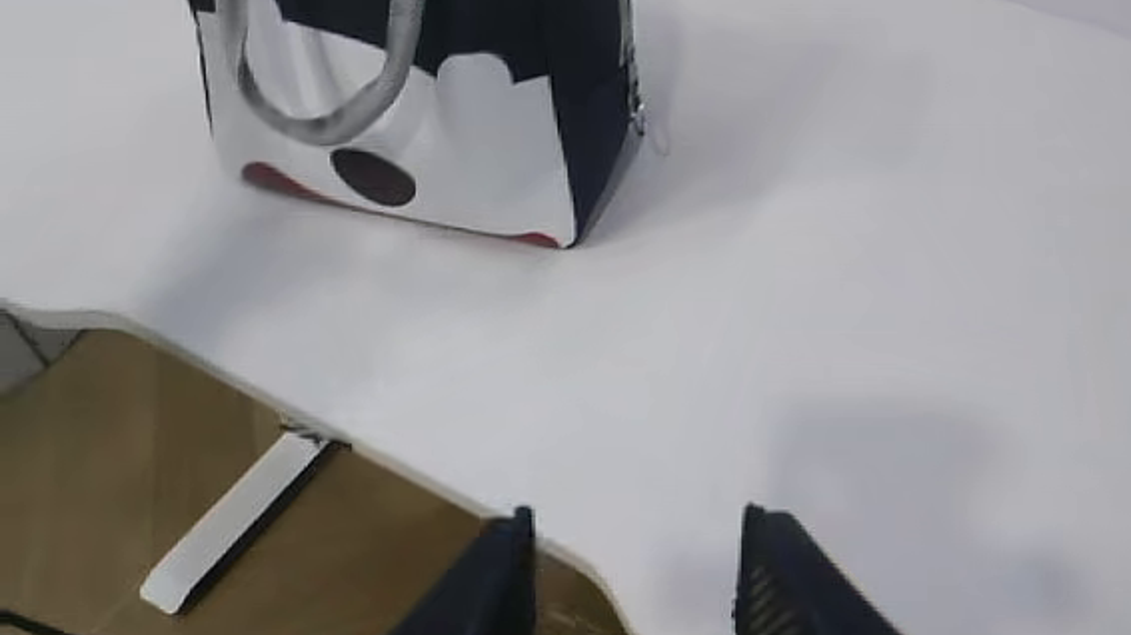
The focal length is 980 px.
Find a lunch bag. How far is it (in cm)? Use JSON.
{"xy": [430, 80], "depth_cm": 50.1}
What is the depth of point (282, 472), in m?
1.439
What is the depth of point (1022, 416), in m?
0.522
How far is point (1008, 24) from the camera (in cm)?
73.7
